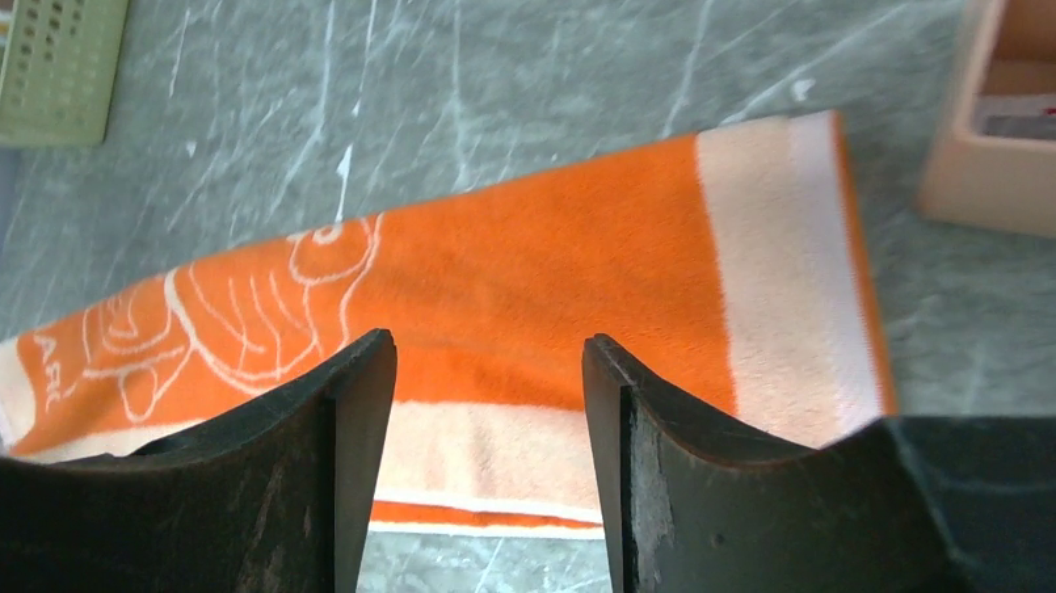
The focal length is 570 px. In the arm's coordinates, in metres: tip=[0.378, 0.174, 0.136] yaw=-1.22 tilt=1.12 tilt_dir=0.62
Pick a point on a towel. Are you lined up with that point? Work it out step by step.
Towel: at (674, 244)
Spot straight below the gripper: (636, 360)
Offset right in the picture ≈ 0.024 m
Offset up in the picture ≈ 0.048 m
Picture right, in the arm's axes = (cos(yaw), sin(yaw)) = (cos(-1.22), sin(-1.22)) = (0.344, -0.939)
Picture up, in the arm's axes = (-sin(yaw), cos(yaw)) = (0.939, 0.344)
Move = offset right × picture right + offset up × picture up = 0.024 × (0.344, -0.939) + 0.048 × (0.939, 0.344) = (0.053, -0.006) m
Goal = tip + move = (0.378, 0.174) + (0.053, -0.006) = (0.431, 0.168) m
Distance to move = √(0.053² + (-0.006)²) = 0.053 m
Lined up (within 0.02 m)? 0.053 ≥ 0.02, so no
